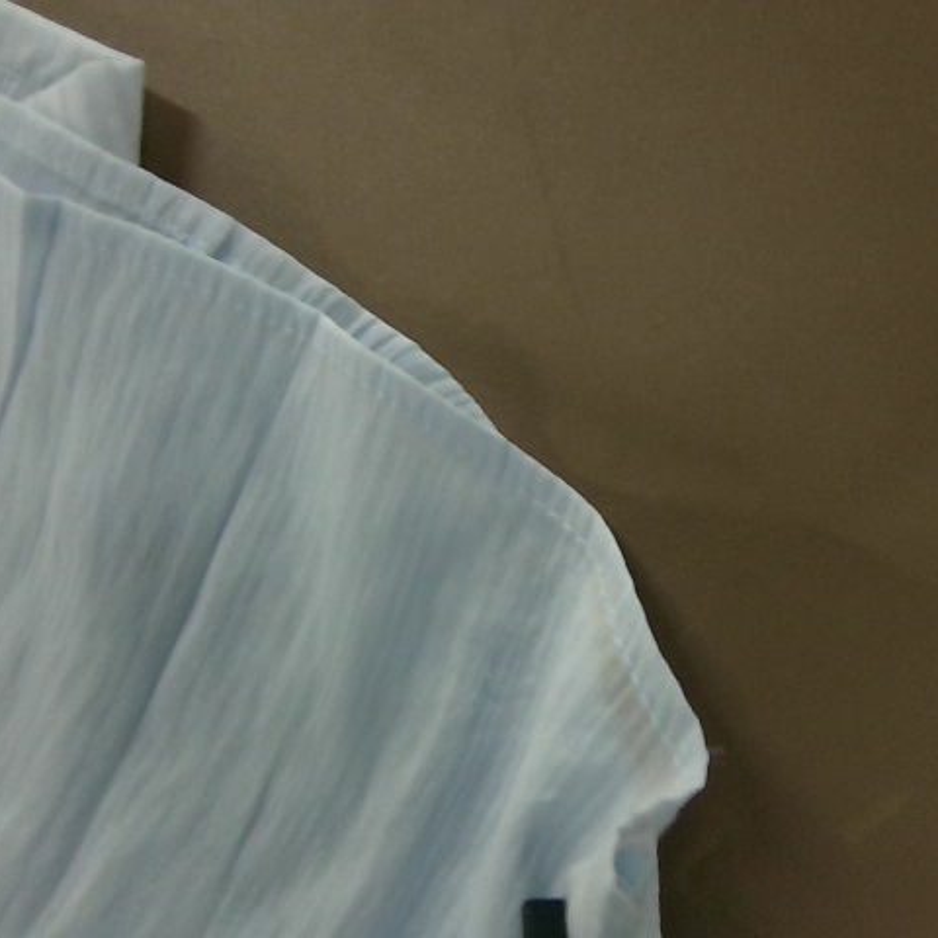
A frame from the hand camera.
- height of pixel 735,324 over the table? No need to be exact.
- 0 cm
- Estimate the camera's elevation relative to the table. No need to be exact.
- 18 cm
